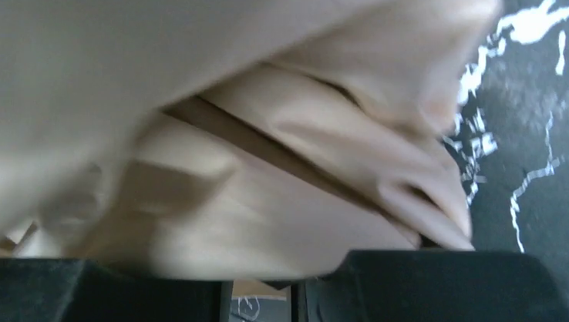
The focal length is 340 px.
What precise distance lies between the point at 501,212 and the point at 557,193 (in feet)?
0.064

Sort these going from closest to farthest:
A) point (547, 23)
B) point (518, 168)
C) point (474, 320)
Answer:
point (474, 320)
point (547, 23)
point (518, 168)

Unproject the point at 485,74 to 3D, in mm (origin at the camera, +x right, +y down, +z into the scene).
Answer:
(68, -29, 114)

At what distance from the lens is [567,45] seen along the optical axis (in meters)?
0.102

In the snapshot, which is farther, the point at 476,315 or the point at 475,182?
the point at 475,182

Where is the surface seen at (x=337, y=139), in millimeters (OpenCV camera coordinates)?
(16, -6, 99)

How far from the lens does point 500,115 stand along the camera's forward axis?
0.386ft

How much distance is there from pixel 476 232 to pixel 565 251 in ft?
0.101

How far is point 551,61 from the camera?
0.344 feet

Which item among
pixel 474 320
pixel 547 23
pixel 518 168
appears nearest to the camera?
pixel 474 320

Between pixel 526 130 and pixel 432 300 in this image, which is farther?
pixel 526 130

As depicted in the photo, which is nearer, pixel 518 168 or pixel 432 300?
pixel 432 300

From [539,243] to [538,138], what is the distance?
0.046 m

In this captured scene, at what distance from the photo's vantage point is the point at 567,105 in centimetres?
10.9

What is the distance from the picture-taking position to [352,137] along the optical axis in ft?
0.329

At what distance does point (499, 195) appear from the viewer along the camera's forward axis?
131mm

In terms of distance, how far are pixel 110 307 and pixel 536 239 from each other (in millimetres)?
152

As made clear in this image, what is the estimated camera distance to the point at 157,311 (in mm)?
59

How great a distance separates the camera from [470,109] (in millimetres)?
120

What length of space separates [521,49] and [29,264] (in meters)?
0.133

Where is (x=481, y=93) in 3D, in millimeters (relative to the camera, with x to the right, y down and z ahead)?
(68, -23, 117)

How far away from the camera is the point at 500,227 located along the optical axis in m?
0.137
